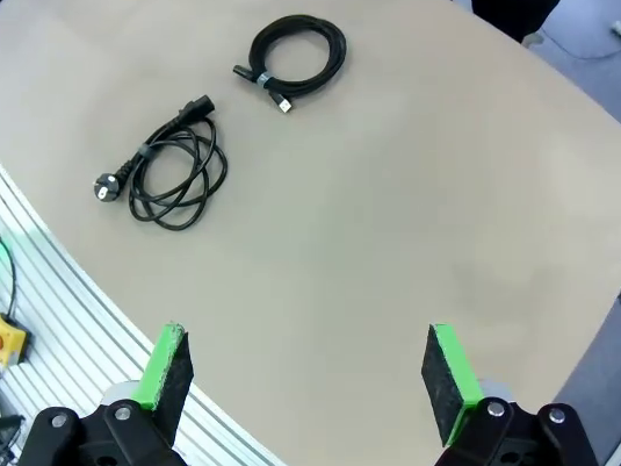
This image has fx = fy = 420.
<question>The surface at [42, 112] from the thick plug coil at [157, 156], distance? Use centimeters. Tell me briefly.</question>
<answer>I get 25.2 cm.</answer>
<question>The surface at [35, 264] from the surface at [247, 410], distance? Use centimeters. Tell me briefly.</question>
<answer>I get 52.6 cm.</answer>
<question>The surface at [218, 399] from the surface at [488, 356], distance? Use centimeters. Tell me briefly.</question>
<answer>I get 31.0 cm.</answer>
